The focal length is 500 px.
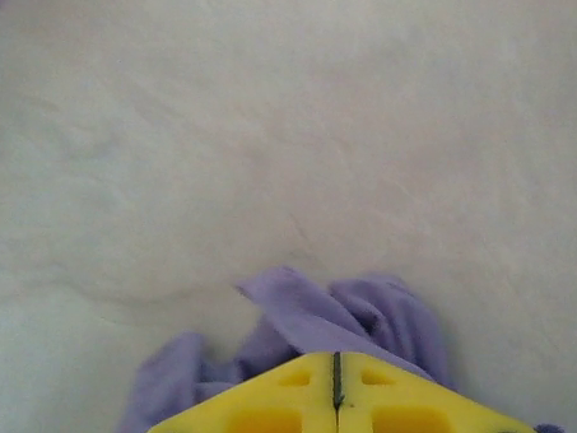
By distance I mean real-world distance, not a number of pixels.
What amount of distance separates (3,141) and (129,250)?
0.225 metres

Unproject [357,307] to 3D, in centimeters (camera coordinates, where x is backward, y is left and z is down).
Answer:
(-22.6, -3.1, 4.1)

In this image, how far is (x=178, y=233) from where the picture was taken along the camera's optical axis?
1.118 feet

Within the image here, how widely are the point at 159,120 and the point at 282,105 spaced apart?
10.9 centimetres

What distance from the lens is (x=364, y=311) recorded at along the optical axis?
223 mm

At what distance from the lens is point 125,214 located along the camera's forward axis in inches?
14.71

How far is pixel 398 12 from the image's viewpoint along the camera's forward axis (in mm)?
305

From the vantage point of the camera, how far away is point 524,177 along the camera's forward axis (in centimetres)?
23.7

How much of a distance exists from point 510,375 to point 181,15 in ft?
1.183

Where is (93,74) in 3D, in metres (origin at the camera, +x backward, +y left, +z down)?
(-0.450, 0.172, -0.126)

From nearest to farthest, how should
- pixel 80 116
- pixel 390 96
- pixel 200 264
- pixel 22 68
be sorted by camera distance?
pixel 390 96 → pixel 200 264 → pixel 80 116 → pixel 22 68

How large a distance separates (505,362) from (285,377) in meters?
0.172

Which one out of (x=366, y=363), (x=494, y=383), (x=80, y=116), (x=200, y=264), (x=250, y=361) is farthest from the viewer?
(x=80, y=116)

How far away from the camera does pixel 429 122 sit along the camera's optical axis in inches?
10.67

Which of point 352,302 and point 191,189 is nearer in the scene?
point 352,302

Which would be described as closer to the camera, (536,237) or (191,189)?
(536,237)

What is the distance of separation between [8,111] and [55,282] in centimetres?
21.5

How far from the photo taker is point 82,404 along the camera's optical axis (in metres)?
0.338

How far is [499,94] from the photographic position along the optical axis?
25.5 cm

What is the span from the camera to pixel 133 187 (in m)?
0.378

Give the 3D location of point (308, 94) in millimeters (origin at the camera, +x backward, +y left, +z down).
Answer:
(-321, -13, -79)

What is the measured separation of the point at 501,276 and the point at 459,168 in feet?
0.198

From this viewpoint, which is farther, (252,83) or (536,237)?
(252,83)
